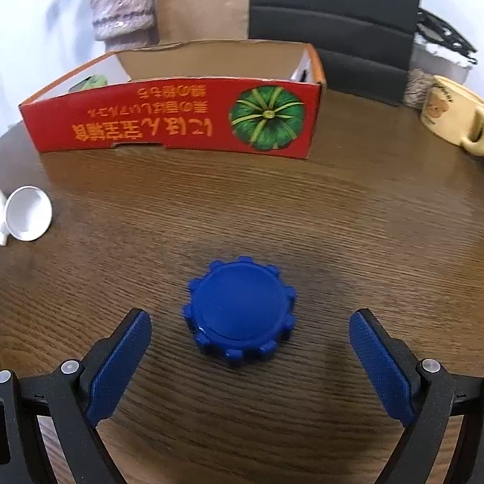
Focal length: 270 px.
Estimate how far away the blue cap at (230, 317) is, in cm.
12.4
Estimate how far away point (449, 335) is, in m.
0.12
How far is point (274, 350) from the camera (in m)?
0.11
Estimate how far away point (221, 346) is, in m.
0.10
